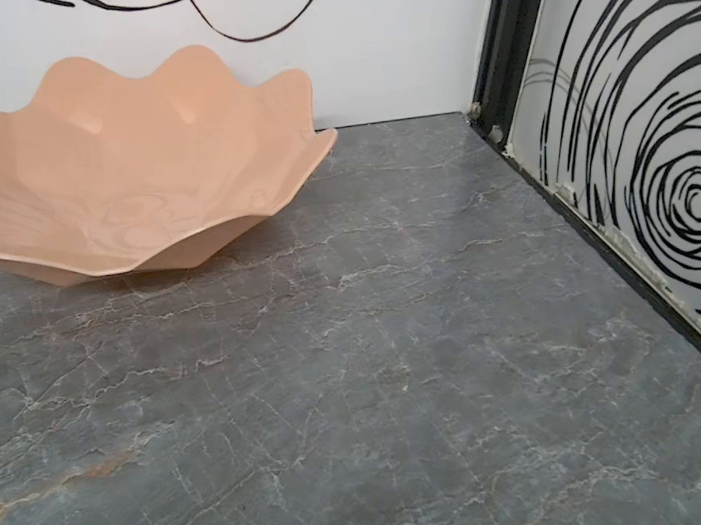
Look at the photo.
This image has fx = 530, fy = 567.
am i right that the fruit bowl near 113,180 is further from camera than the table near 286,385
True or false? true
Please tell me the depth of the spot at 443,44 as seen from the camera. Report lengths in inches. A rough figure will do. Depth: 19 inches.
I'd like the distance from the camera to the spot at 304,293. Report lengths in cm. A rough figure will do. It's about 30 centimeters away.
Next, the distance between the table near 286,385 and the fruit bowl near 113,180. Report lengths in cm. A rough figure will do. Straight line: 21 centimeters.
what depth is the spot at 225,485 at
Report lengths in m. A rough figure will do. Maybe 0.21 meters.
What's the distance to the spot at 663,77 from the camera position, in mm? Somewhere near 365 millimeters.
